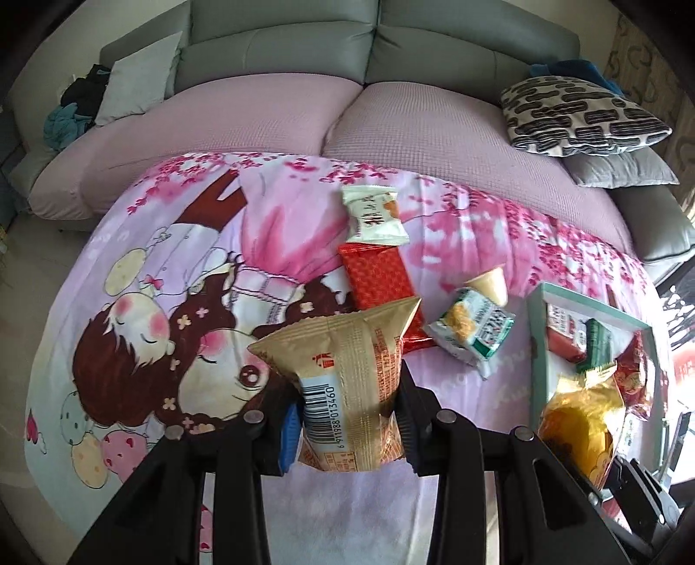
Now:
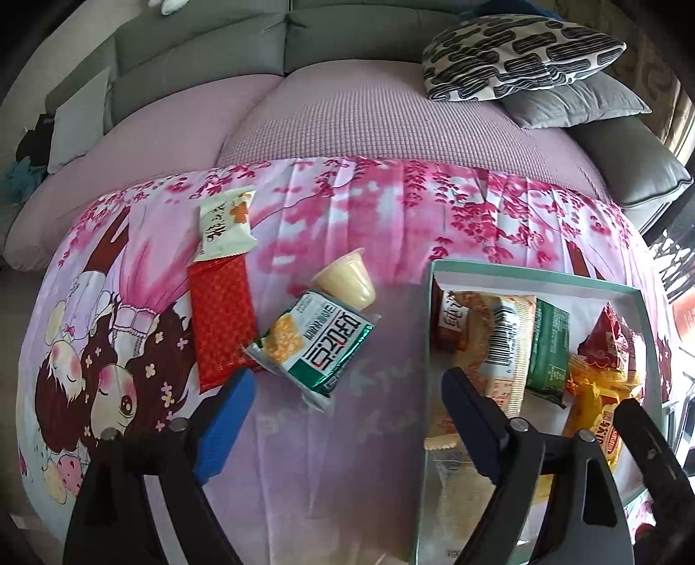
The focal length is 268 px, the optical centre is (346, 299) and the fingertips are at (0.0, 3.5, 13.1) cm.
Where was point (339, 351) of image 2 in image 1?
[498, 334]
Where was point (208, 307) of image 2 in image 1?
[374, 286]
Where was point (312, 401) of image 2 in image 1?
[478, 371]
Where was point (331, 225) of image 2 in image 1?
[465, 240]
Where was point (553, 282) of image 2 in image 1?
[601, 311]
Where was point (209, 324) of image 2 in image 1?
[377, 302]
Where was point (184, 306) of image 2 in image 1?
[337, 281]
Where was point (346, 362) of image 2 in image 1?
[500, 343]
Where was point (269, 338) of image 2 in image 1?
[449, 319]
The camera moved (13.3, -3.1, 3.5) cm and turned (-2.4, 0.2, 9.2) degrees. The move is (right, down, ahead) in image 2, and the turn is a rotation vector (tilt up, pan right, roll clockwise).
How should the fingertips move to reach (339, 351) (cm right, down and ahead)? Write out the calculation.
Same point in image 1: (498, 334)
Lens distortion: too large to triangulate
Depth ≈ 16.3 cm
Right of the camera = (x - centre x) × depth / focal length = (339 - 346) × 16.3 / 268 = -0.4 cm
Down from the camera = (y - centre y) × depth / focal length = (351 - 299) × 16.3 / 268 = 3.2 cm
From the fingertips = (right, down, depth) - fingertips = (-0.4, 3.2, 16.3) - (0.0, 3.5, 13.1) = (-0.4, -0.3, 3.2) cm
Between the fingers? no
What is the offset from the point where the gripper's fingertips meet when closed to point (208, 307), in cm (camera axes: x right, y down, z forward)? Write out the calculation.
Same point in image 1: (374, 286)
Lens distortion: too large to triangulate
Depth ≈ 19.8 cm
Right of the camera ≈ -11.3 cm
Down from the camera ≈ 0.6 cm
From the fingertips = (right, down, depth) - fingertips = (-11.3, 0.6, 19.8) - (0.0, 3.5, 13.1) = (-11.3, -2.9, 6.7) cm
Between the fingers? no
